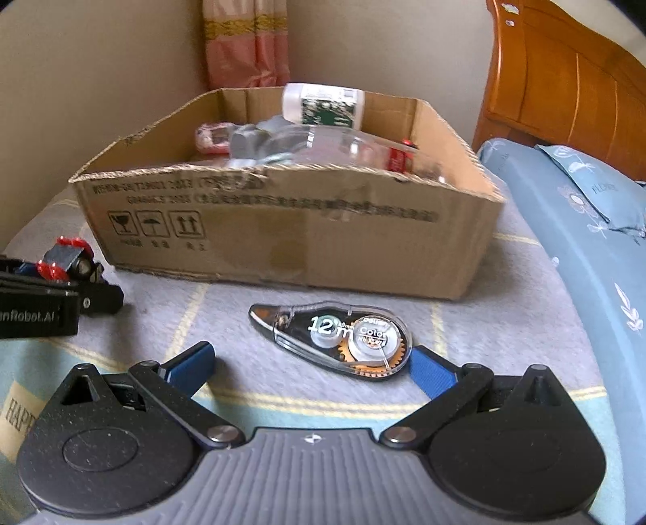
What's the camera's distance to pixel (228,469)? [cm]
4.6
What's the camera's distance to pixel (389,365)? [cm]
13.7
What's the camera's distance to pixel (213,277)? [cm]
18.2
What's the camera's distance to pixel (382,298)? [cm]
17.9
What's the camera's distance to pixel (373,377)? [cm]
13.9
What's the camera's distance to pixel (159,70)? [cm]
50.3
